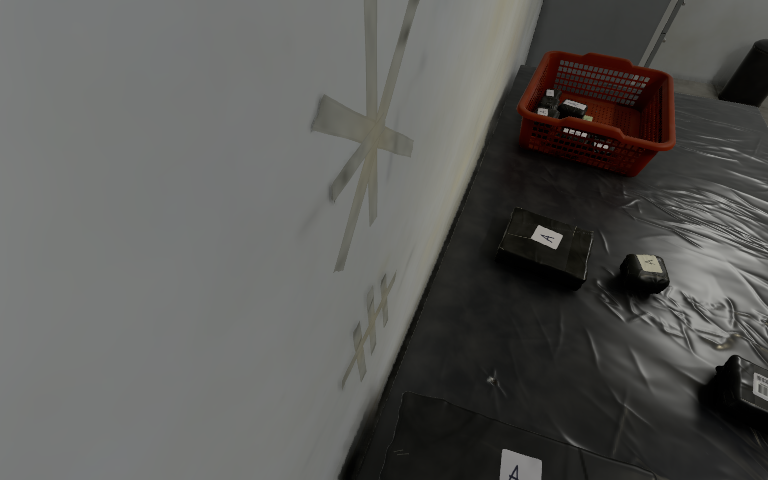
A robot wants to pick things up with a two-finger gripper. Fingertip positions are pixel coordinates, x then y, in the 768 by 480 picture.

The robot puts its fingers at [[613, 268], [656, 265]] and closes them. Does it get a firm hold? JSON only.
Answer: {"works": true}

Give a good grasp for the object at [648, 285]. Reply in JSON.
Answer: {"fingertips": [[617, 259], [650, 298]]}

